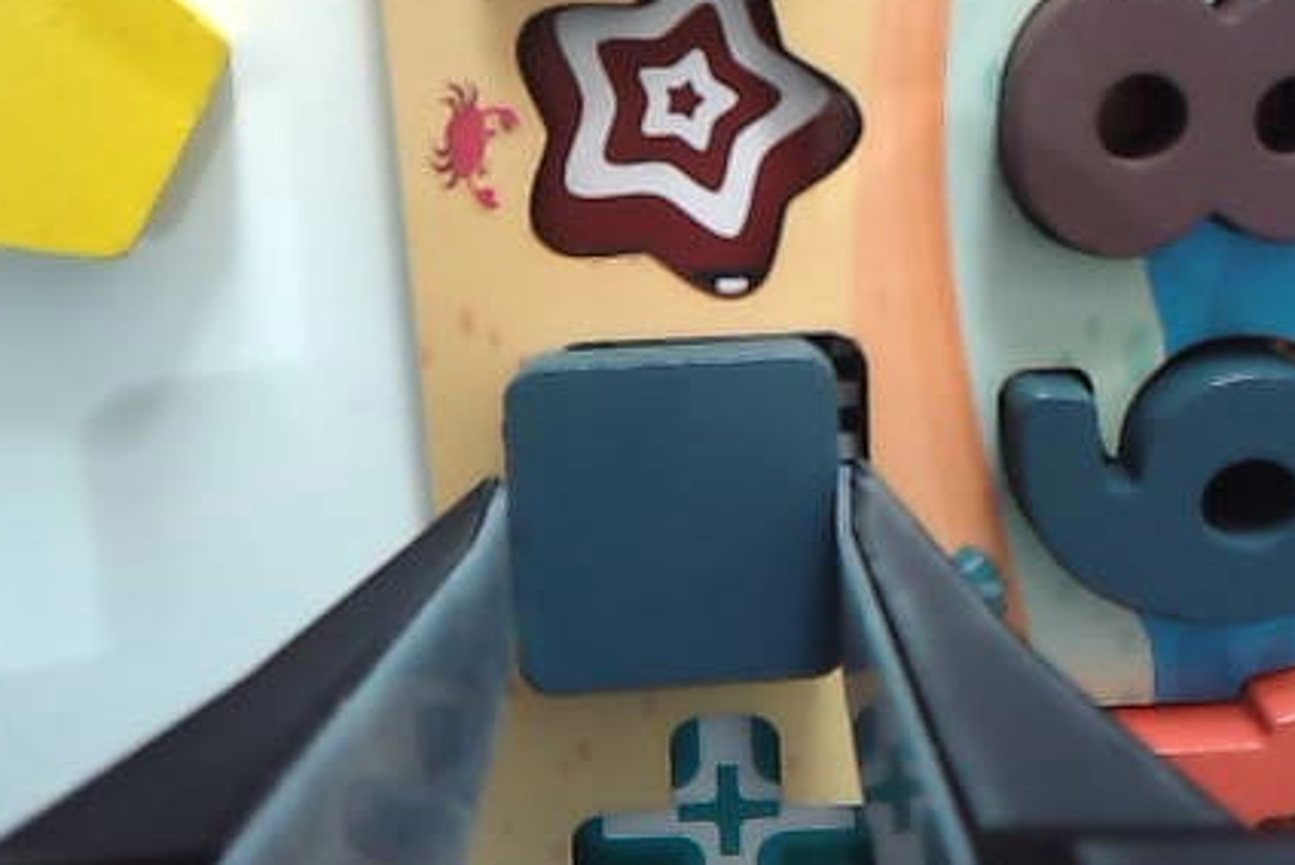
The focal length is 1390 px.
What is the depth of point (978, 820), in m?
0.082
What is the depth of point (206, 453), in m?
0.143
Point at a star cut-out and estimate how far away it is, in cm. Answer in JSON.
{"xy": [694, 187], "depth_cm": 14.5}
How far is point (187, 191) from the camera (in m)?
0.138
